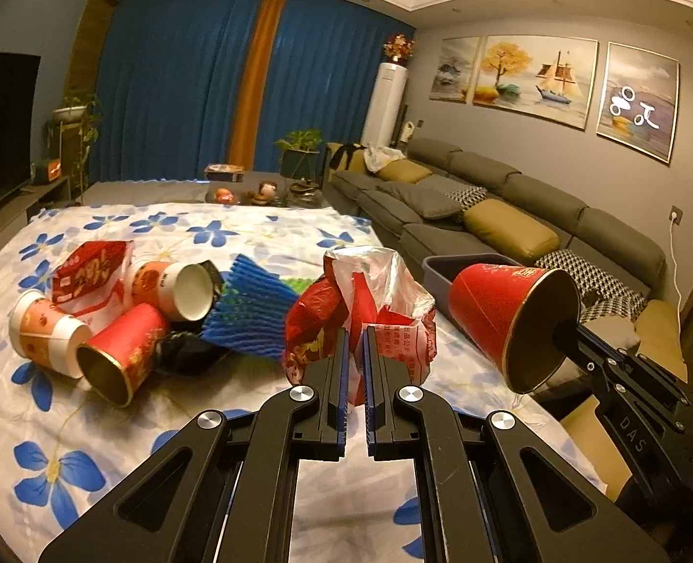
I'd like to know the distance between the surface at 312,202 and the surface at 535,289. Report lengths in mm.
1003
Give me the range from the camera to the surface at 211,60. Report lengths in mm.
2171
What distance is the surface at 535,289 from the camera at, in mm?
138
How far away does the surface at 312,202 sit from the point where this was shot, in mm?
1067
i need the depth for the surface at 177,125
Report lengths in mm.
2410
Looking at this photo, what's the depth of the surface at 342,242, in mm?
569
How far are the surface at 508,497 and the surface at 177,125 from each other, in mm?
3401
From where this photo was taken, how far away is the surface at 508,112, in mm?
1885
